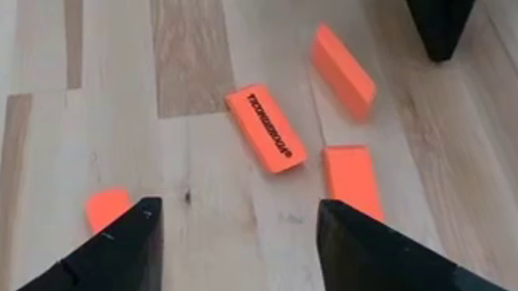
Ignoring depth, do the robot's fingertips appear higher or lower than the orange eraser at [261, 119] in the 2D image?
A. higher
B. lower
B
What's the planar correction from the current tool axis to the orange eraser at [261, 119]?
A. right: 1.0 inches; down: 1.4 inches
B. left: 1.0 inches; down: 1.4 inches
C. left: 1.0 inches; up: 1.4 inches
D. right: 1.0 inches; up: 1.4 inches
A
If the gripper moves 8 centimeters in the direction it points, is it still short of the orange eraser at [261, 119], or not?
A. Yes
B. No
A
